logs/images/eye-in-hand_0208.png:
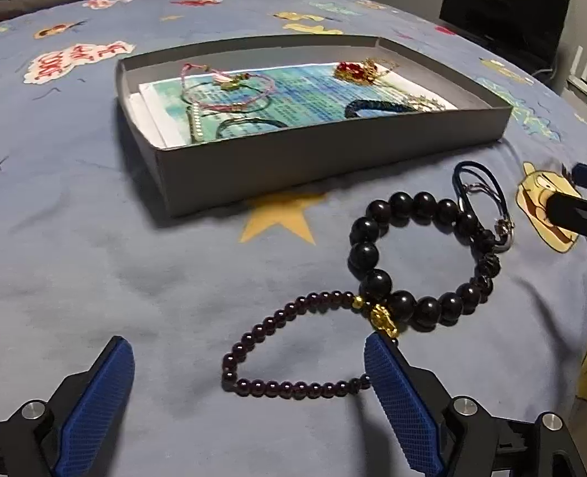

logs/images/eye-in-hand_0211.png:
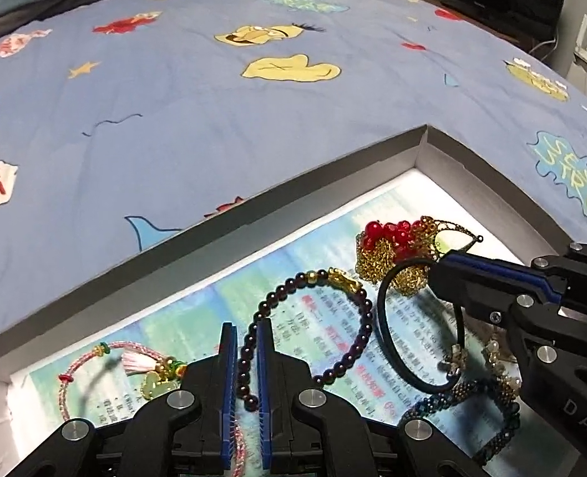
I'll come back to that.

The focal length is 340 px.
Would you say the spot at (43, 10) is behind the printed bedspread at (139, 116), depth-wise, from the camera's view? yes
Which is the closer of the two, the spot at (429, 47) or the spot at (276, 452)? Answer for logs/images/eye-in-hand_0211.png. spot at (276, 452)
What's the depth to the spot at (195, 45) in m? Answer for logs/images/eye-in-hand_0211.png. 0.374
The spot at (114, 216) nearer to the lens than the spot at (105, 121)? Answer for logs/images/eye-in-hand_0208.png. yes
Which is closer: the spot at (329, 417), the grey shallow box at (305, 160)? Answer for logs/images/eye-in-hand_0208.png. spot at (329, 417)
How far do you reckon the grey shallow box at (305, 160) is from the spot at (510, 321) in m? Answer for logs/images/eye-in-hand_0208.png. 0.142
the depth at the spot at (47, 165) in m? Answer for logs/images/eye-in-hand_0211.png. 0.217
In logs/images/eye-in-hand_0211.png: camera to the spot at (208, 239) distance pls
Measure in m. 0.149
